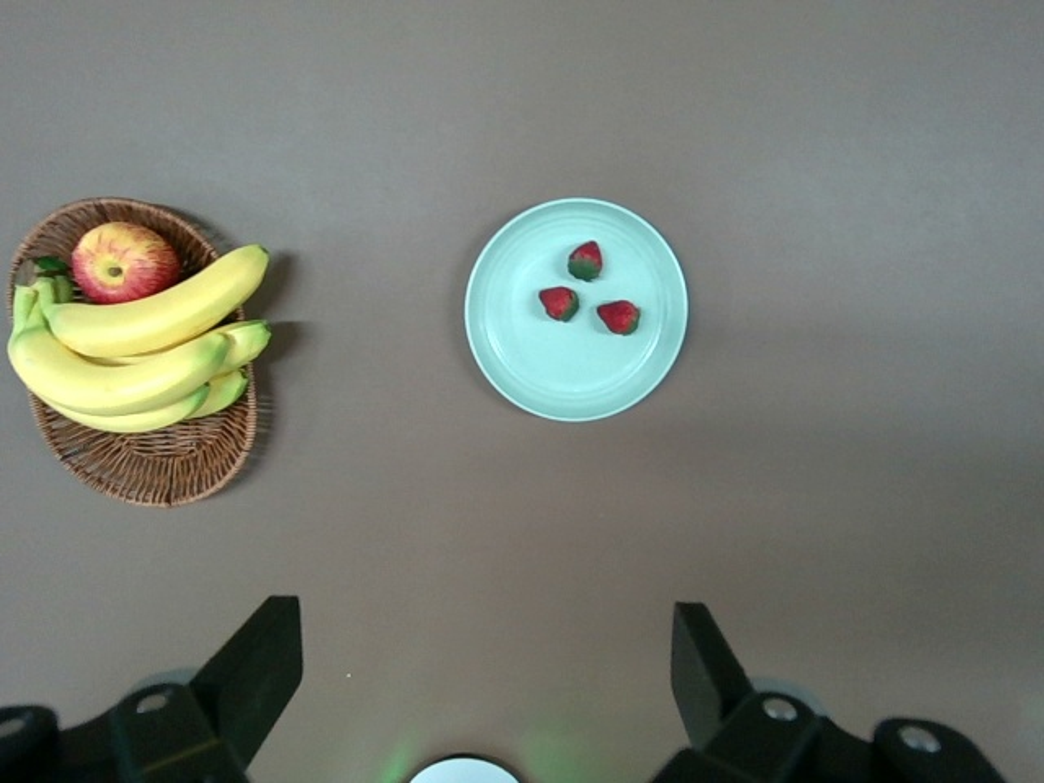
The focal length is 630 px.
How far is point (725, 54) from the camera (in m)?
0.539
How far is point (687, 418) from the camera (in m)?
0.614
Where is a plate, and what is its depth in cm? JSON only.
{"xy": [553, 369], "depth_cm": 59.4}
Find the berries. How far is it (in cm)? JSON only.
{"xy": [561, 304], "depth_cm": 55.4}
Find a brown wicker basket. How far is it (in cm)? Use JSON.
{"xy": [163, 472], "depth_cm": 60.2}
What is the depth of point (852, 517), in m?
0.642
